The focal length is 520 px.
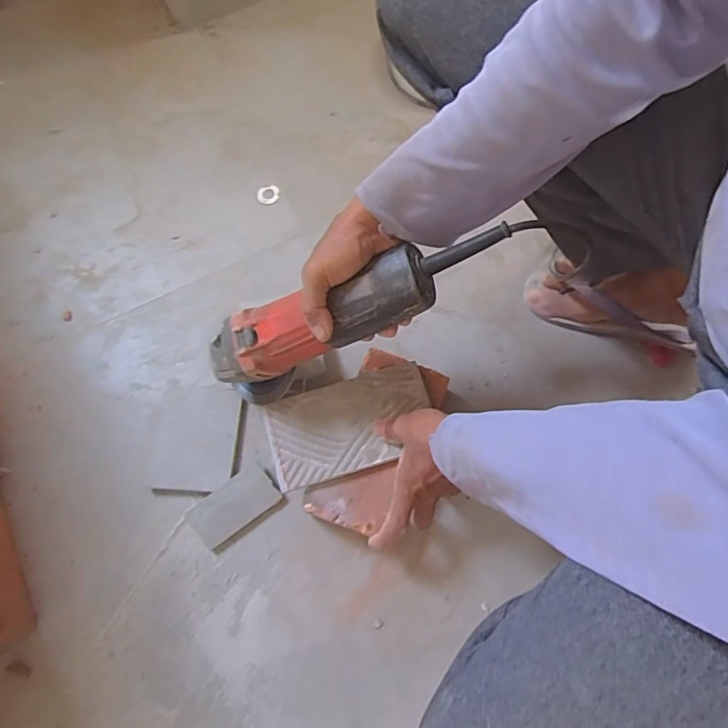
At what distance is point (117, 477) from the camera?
58.6 centimetres

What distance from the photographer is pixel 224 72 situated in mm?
761

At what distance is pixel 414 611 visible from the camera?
1.733 ft

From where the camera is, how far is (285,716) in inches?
19.78

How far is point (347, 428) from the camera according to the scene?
0.532 metres

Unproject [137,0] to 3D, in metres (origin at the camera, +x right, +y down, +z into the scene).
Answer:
(-0.350, -0.561, 0.797)

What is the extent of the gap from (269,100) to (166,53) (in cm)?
17.4

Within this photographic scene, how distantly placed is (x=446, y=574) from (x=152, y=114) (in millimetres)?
723

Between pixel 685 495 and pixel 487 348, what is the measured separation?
1.264ft

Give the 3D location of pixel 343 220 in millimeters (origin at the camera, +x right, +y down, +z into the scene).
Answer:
(-16, -113, 407)

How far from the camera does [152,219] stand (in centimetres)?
68.7

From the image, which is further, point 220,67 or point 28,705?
point 220,67

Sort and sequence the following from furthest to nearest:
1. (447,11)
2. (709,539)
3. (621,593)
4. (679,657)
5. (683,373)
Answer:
(683,373) → (447,11) → (621,593) → (679,657) → (709,539)

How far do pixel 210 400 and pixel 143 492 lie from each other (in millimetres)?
124

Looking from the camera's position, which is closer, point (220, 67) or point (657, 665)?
point (657, 665)

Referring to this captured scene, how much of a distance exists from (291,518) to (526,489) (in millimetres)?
288

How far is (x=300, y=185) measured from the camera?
2.300 ft

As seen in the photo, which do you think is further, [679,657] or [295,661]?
[295,661]

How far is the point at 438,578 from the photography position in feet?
1.759

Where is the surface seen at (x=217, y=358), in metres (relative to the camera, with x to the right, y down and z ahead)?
(-0.145, -0.006, 0.513)

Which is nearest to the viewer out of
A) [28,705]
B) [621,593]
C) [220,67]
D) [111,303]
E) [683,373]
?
[621,593]

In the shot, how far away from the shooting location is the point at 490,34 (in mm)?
376

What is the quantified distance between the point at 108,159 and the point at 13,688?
2.098ft
